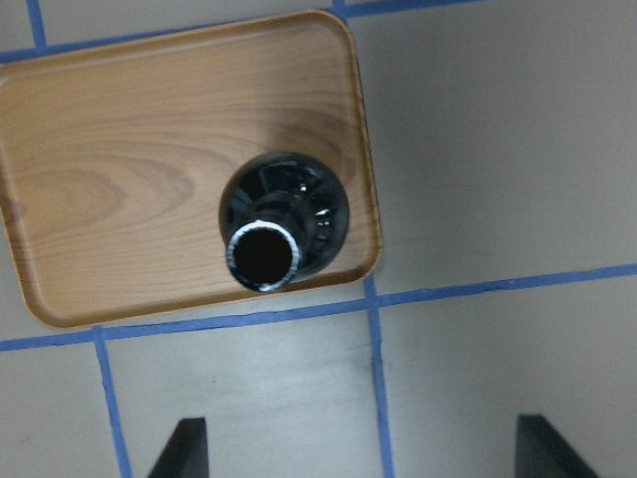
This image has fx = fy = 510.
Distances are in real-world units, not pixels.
Between pixel (311, 336) and pixel (78, 187), the distance is 0.235 m.
From the lens, pixel (392, 274) is about 0.438 m away.
In camera coordinates, pixel (311, 336) has a depth of 0.448 m.
The depth at pixel (280, 424) is 0.462 m.
As the crow flies, pixel (179, 399) to pixel (24, 53) is 0.320 m.
The depth at pixel (24, 53) is 0.408 m.
